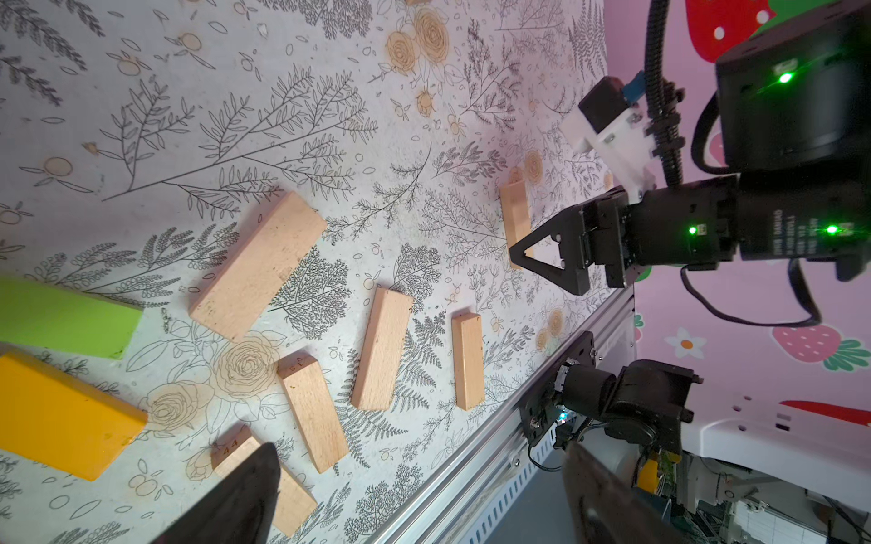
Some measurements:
Give the distance from the end effector fingertips to the yellow block at pixel column 70, row 427. Tell me briefly. Estimated at 16.7 cm.
Give the distance from the end effector fingertips to the green block at pixel column 89, row 323. Tell me briefly. Estimated at 16.4 cm.
